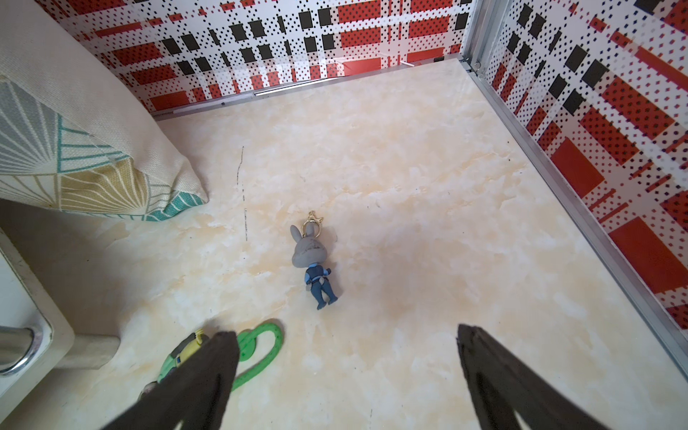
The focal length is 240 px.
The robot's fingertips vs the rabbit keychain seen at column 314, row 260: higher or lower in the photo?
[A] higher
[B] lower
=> B
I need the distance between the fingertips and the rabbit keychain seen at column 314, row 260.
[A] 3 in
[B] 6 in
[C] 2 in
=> B
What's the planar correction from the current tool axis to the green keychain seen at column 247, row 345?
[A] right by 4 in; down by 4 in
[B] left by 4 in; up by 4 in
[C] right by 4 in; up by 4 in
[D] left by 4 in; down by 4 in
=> D
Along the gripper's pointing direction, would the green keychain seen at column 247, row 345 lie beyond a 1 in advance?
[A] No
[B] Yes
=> B
